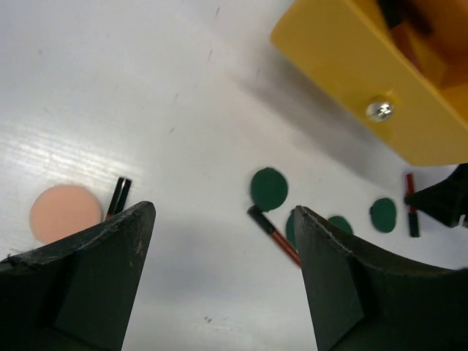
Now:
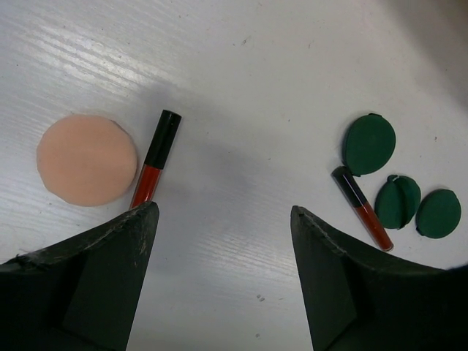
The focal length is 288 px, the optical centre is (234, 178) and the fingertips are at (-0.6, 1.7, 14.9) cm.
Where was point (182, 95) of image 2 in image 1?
[132, 167]
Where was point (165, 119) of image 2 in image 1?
[121, 183]
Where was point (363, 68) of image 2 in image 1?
[254, 139]
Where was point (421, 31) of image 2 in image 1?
[289, 114]
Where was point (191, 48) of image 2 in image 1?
[136, 138]
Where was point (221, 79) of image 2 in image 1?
[158, 155]
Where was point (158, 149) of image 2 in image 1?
[116, 204]
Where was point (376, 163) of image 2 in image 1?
[278, 200]
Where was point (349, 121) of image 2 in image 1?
[252, 173]
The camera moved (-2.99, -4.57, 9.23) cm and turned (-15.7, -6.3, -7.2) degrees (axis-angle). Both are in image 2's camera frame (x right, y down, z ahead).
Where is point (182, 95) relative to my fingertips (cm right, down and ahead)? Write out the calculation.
Same point in image 1: (132, 167)
Lens distortion: small
Corrected for the turn = (132, 167) rotated by (15.7, 6.3, 7.2) degrees = (169, 76)
Shift in y = 76 - 95 = -19 px
Pixels from centre = 76 - 178 = -102 px
Depth = (focal length * move down - pixels from centre * move ahead) / shift = (288 * (-4.57) - (-102) * 9.23) / (-19) = (-1316.16 - (-941.46)) / (-19) = -374.7 / (-19) = 19.7 cm
Right of the camera = (x - centre x) * depth / focal length = (182 - 234) * 19.7 / 288 = -3.6 cm
Down from the camera = (y - centre y) * depth / focal length = (95 - 178) * 19.7 / 288 = -5.7 cm
From the fingertips = (right, down, depth) - fingertips = (-3.6, -5.7, 19.7) - (-0.6, 1.7, 14.9) = (-3.0, -7.4, 4.8) cm
Is that point where the fingertips would close? no
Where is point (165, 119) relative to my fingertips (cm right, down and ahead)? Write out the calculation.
Same point in image 1: (121, 183)
Lens distortion: small
Corrected for the turn = (121, 183) rotated by (15.7, 6.3, 7.2) degrees = (158, 91)
Shift in y = 91 - 119 = -28 px
Pixels from centre = 91 - 178 = -87 px
Depth = (focal length * move down - pixels from centre * move ahead) / shift = (288 * (-4.57) - (-87) * 9.23) / (-28) = (-1316.16 - (-803.01)) / (-28) = -513.15 / (-28) = 18.3 cm
Right of the camera = (x - centre x) * depth / focal length = (165 - 234) * 18.3 / 288 = -4.4 cm
Down from the camera = (y - centre y) * depth / focal length = (119 - 178) * 18.3 / 288 = -3.7 cm
From the fingertips = (right, down, depth) - fingertips = (-4.4, -3.7, 18.3) - (-0.6, 1.7, 14.9) = (-3.8, -5.4, 3.4) cm
Is that point where the fingertips would close? no
